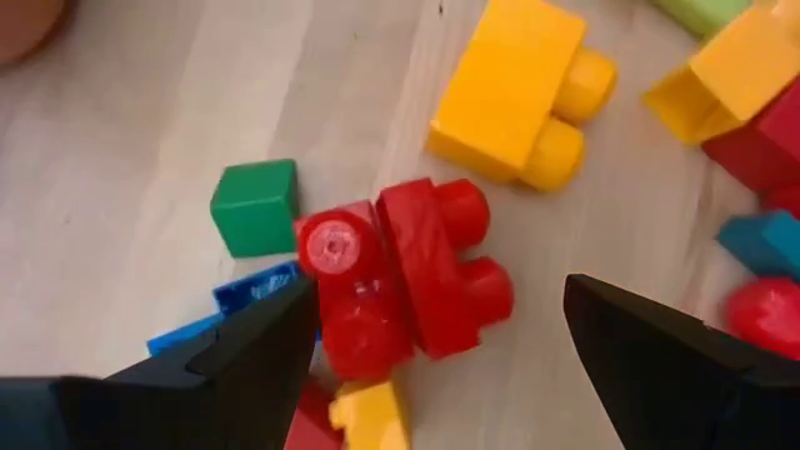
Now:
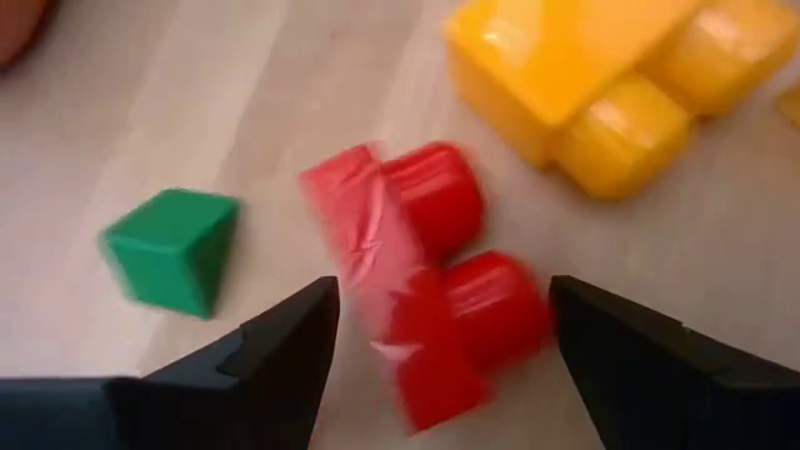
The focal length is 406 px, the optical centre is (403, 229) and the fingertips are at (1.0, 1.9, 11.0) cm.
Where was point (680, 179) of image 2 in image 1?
[584, 165]
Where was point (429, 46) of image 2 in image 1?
[428, 54]
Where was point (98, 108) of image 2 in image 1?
[146, 90]
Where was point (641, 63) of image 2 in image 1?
[552, 110]
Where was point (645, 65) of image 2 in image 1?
[554, 111]
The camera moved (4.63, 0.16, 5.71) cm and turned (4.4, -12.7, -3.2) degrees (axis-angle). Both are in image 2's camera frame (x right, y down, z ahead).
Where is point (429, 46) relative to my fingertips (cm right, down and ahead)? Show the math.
In image 1: (428, 54)
Lens distortion: small
Corrected for the turn = (428, 54) rotated by (-4.4, 12.7, 3.2) degrees = (528, 88)
Disparity in x = 528 - 429 = 99 px
Pixels from centre = 528 - 403 = 125 px
Depth = (focal length · move right - pixels from centre · move ahead) / disparity = (406 · 4.63 - 125 · 5.71) / 99 = (1879.78 - 713.75) / 99 = 1166.03 / 99 = 11.8 cm
Right of the camera = (x - centre x) · depth / focal length = (429 - 403) · 11.8 / 406 = 0.8 cm
Down from the camera = (y - centre y) · depth / focal length = (46 - 229) · 11.8 / 406 = -5.3 cm
From the fingertips = (right, down, depth) - fingertips = (0.8, -5.3, 11.8) - (1.0, 1.9, 11.0) = (-0.2, -7.2, 0.8) cm
Between the fingers? no
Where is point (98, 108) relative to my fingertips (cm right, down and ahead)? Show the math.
In image 1: (146, 90)
Lens distortion: small
Corrected for the turn = (146, 90) rotated by (-4.4, 12.7, 3.2) degrees = (268, 126)
Disparity in x = 268 - 98 = 170 px
Pixels from centre = 268 - 403 = -135 px
Depth = (focal length · move right - pixels from centre · move ahead) / disparity = (406 · 4.63 - (-135) · 5.71) / 170 = (1879.78 - (-770.85)) / 170 = 2650.63 / 170 = 15.6 cm
Right of the camera ≈ -11.9 cm
Down from the camera ≈ -4.7 cm
From the fingertips = (right, down, depth) - fingertips = (-11.9, -4.7, 15.6) - (1.0, 1.9, 11.0) = (-12.9, -6.6, 4.6) cm
Between the fingers? no
